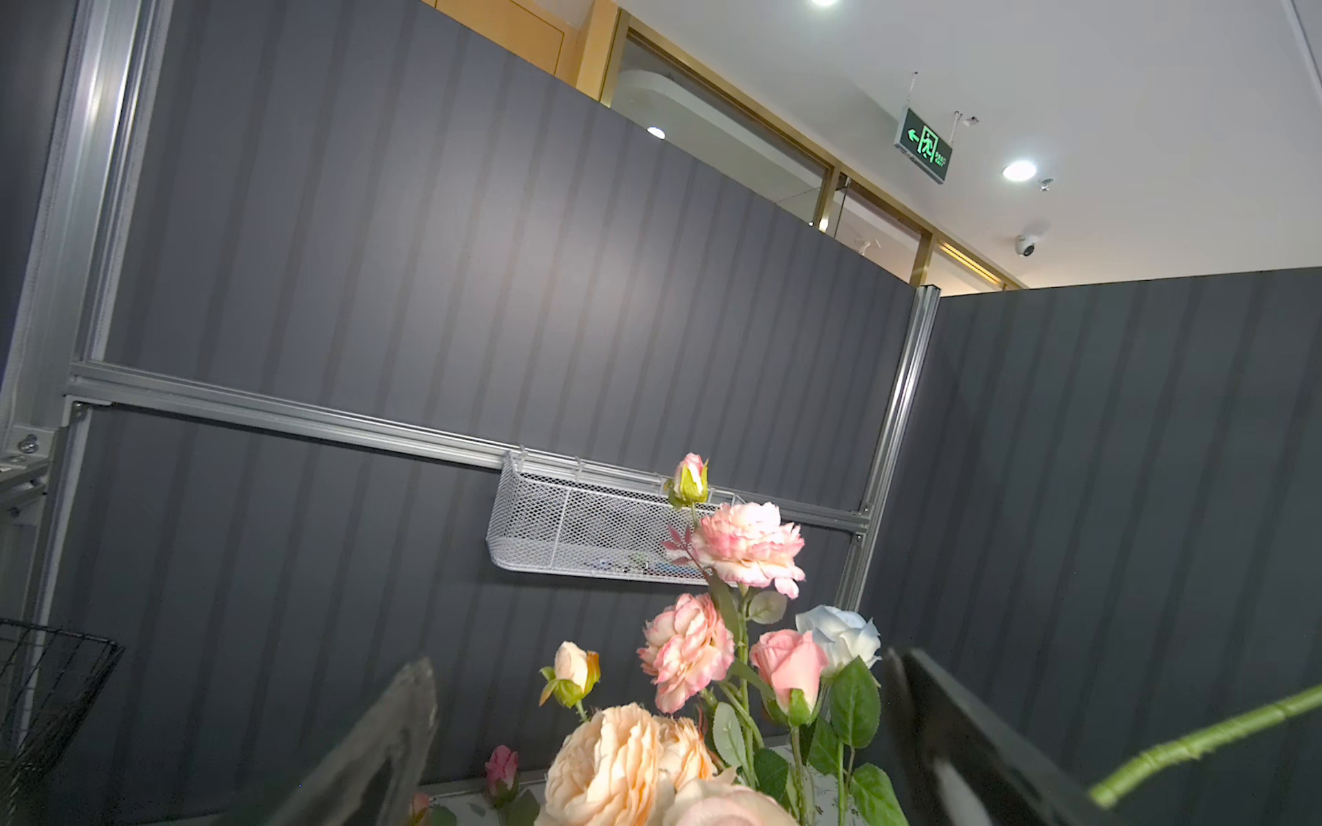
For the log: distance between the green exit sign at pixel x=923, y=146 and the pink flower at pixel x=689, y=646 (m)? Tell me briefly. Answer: About 2.275 m, straight-line.
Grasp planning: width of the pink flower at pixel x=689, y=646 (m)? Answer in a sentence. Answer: That'd be about 0.057 m.
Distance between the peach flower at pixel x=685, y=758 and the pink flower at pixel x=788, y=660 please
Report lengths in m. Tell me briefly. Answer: ~0.106 m
